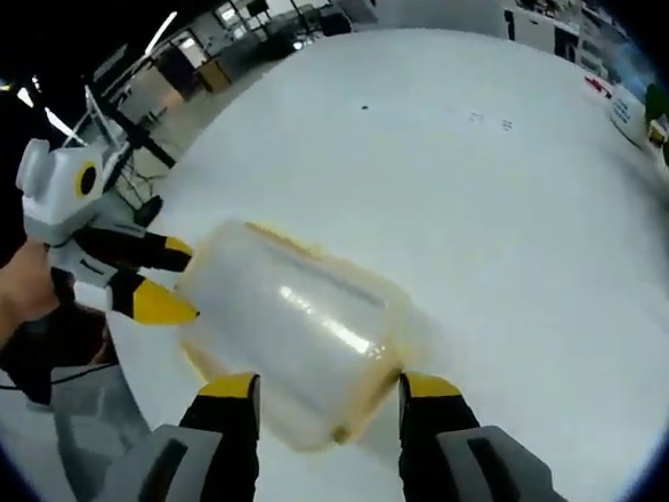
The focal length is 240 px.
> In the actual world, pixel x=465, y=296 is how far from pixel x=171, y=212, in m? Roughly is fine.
Roughly 0.50 meters.
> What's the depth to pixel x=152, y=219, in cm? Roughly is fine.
The depth is 43 centimeters.
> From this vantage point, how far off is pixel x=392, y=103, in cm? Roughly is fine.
Looks like 31 centimeters.
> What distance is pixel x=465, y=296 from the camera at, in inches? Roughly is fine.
Looks like 7 inches.
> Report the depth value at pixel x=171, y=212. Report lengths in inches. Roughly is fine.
Looks like 16 inches.
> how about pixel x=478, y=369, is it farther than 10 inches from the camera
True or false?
False
